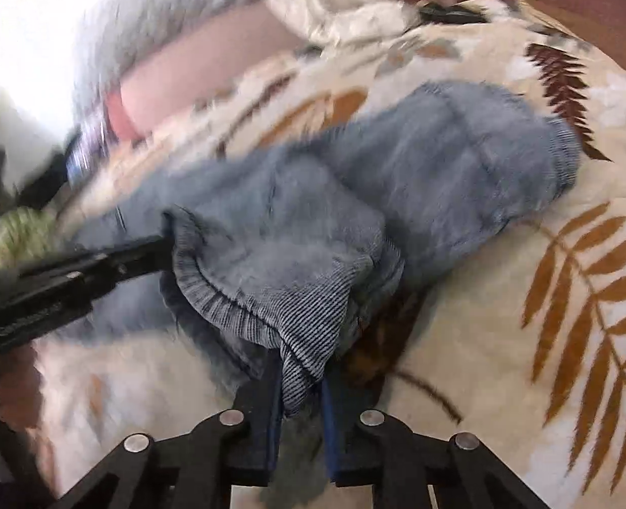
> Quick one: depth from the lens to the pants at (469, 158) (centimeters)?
13.3 centimeters.
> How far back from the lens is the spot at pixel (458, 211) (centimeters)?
12.7 centimeters.
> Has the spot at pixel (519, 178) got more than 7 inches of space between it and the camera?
No.
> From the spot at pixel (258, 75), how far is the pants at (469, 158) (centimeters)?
50.3 centimeters.
